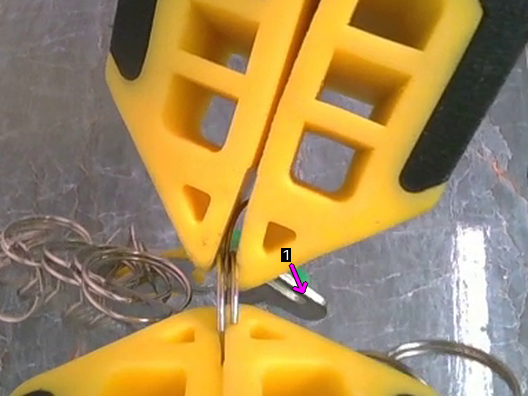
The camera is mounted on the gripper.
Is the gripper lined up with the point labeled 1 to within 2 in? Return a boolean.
false
